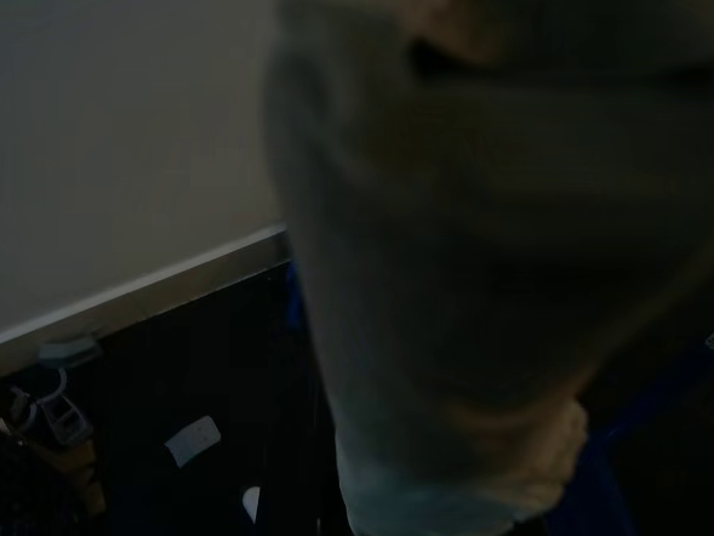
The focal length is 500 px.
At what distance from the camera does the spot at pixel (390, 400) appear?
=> approximately 6.5 centimetres
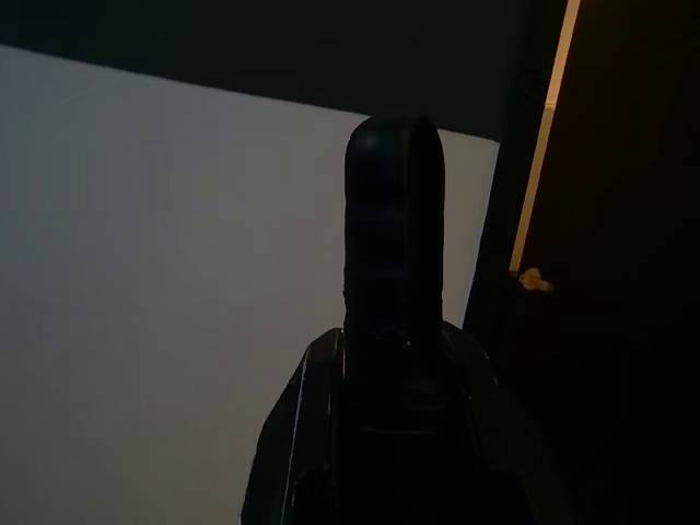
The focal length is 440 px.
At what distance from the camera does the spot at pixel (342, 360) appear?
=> approximately 8.5 centimetres
